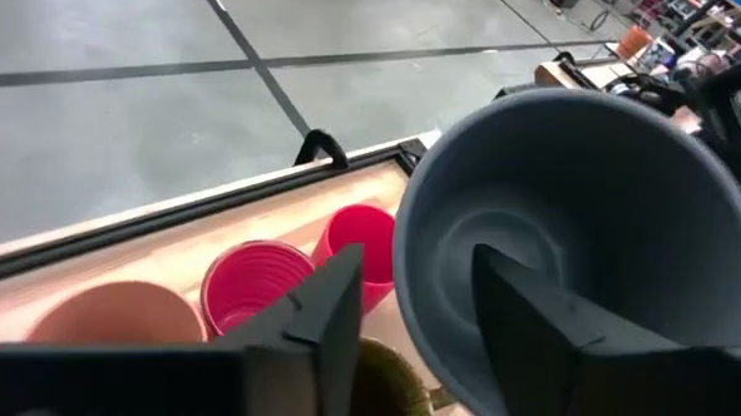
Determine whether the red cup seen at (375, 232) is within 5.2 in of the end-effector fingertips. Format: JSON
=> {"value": false}
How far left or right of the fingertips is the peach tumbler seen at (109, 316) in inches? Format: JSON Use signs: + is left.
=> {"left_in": 7.0}
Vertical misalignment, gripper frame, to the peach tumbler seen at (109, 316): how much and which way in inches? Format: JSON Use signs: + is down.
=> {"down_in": 3.8}
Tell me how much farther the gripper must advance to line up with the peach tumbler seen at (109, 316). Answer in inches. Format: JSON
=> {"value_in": 4.2}
